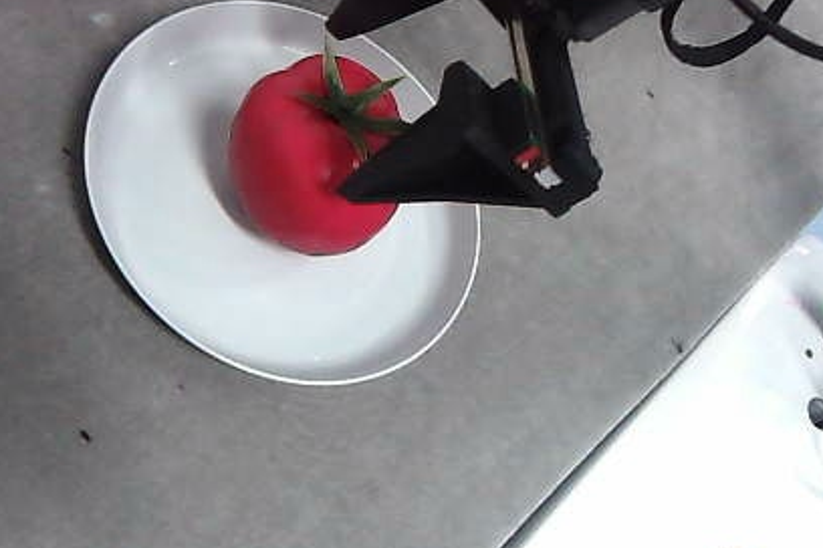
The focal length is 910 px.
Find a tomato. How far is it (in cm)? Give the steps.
Pixel: (295, 168)
Endpoints: (307, 254), (321, 53)
Size in pixels = √((321 - 307)² + (254 - 53)²) = 201 px
Real size ≈ 8.3 cm
Distance = focal length × real size / size in pixels = 910 × 8.3 / 201 = 37.6 cm
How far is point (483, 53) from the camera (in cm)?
51.0
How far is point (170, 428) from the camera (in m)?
0.376
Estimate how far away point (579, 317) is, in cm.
48.7
